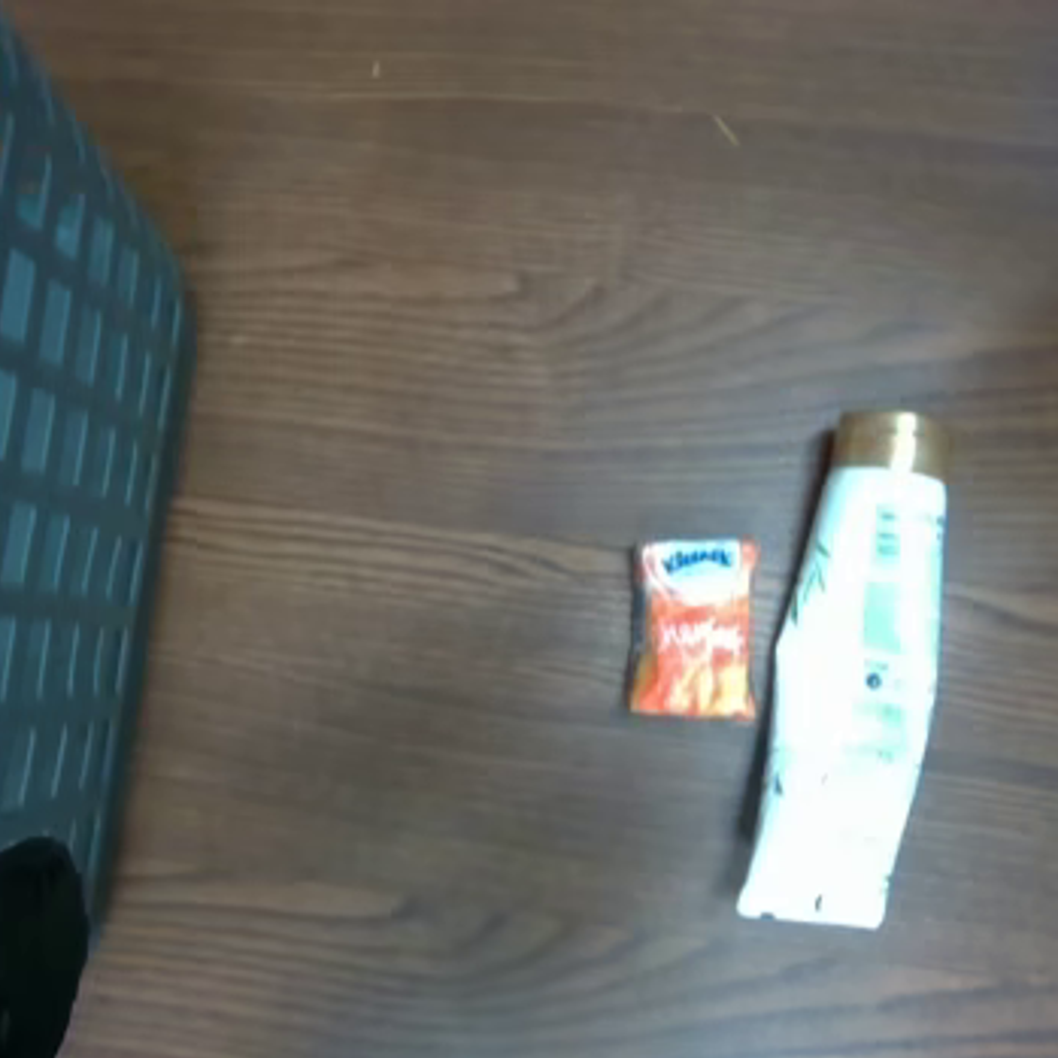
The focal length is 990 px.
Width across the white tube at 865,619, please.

about 0.062m

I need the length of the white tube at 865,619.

about 0.209m

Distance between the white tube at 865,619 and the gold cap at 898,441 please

about 0.076m

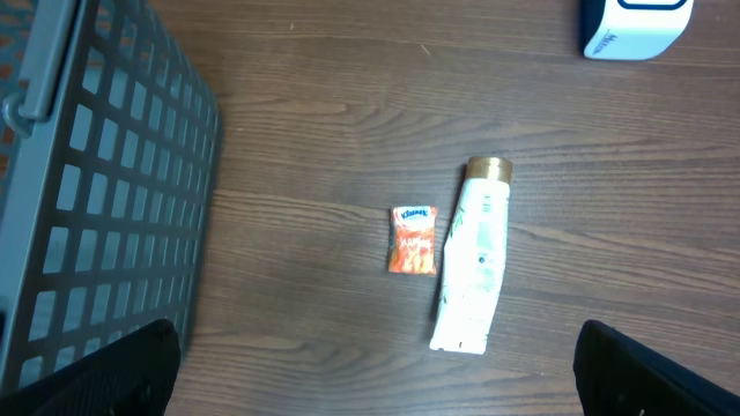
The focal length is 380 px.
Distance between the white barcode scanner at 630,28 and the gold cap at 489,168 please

about 0.213m

